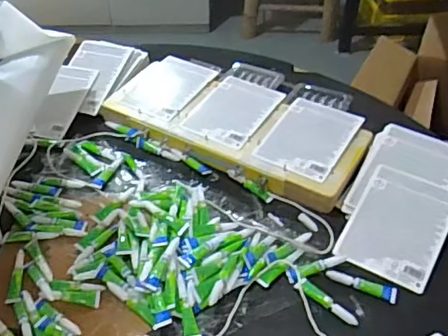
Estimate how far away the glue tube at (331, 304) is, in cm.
63.3
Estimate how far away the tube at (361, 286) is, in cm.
65.2
